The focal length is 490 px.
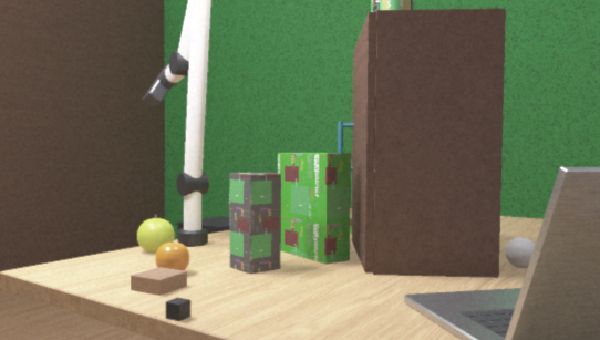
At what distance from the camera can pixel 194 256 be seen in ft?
3.312

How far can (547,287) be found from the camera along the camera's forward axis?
46.7 centimetres

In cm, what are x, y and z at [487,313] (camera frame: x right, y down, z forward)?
(23.4, 18.0, 62.7)

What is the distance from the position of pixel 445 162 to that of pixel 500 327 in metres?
0.345

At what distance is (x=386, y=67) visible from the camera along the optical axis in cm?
86.3

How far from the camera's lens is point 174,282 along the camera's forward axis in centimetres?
75.2

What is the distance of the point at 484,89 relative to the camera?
86.0 centimetres

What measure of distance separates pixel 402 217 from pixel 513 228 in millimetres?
741

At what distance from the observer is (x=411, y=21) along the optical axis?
33.85 inches

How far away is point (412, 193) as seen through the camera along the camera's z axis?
2.850 ft

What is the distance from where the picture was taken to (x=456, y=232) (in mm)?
868

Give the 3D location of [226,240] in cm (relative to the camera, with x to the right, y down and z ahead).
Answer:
(-18.0, 17.3, 119.7)

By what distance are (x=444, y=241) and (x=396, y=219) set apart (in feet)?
0.296

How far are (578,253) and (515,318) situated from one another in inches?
3.30

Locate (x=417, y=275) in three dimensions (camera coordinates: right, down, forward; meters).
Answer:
(0.206, 0.184, 0.873)

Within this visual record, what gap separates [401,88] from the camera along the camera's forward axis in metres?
0.864

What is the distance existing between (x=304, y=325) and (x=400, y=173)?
0.359 metres
